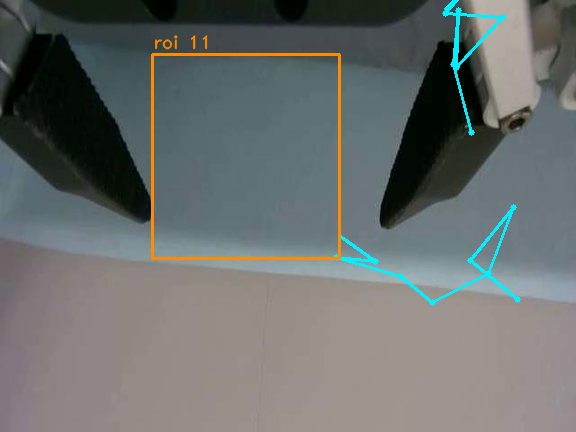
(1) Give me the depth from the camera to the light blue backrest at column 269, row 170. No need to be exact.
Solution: Around 32cm.
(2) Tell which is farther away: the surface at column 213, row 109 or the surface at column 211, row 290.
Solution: The surface at column 211, row 290.
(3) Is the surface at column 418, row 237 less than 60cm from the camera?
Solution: Yes.
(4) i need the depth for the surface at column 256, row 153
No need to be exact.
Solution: Around 33cm.
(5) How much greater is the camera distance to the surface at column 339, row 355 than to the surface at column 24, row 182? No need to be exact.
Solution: Around 9cm.
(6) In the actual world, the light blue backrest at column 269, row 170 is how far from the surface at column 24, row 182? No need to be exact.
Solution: Around 27cm.
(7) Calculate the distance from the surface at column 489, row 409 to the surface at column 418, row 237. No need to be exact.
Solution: Around 24cm.
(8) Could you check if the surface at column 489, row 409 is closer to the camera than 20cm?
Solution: No.
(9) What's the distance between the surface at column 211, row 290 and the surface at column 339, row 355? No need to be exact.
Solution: Around 20cm.
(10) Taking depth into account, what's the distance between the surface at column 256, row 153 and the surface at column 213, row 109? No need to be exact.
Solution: Around 7cm.
